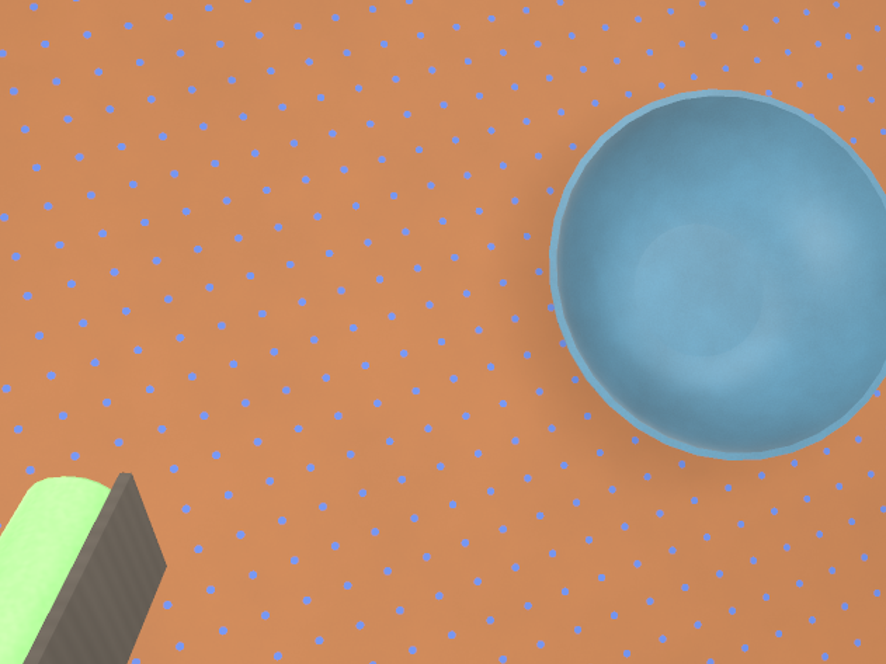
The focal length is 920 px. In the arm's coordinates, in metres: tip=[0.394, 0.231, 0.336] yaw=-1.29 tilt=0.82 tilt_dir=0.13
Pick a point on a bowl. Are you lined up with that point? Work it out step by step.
Bowl: at (729, 274)
Where the gripper would land if lowered straight down: (453, 479)
Offset right in the image ~ 0.126 m
Offset up in the image ~ 0.096 m
Image right, in the arm's axes = (cos(yaw), sin(yaw)) = (cos(-1.29), sin(-1.29)) = (0.277, -0.961)
Image up, in the arm's axes = (-sin(yaw), cos(yaw)) = (0.961, 0.277)
Move = offset right * image right + offset up * image up = 0.126 * (0.277, -0.961) + 0.096 * (0.961, 0.277) = (0.127, -0.094) m
Goal = tip + move = (0.394, 0.231) + (0.127, -0.094) = (0.521, 0.137) m
Distance to move = sqrt(0.127**2 + (-0.094)**2) = 0.158 m
Lined up (within 0.02 m)? 0.158 >= 0.02, so no
